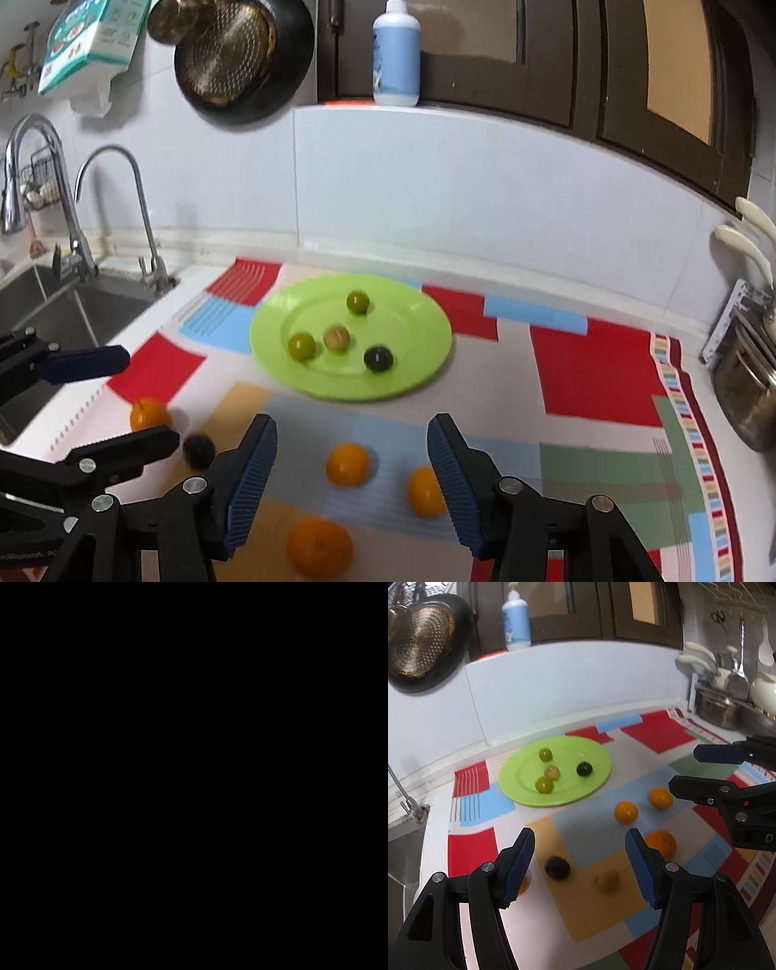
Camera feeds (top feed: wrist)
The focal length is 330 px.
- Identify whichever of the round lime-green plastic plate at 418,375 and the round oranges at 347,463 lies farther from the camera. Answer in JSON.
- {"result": "round lime-green plastic plate"}
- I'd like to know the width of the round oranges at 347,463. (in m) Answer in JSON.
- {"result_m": 0.032}
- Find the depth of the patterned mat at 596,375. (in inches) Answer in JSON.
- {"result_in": 12.4}
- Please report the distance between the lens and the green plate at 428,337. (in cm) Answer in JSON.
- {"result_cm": 35.2}
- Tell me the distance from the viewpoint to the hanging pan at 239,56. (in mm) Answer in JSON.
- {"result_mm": 288}
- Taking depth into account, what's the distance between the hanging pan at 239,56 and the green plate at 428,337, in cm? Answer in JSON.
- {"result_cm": 41.4}
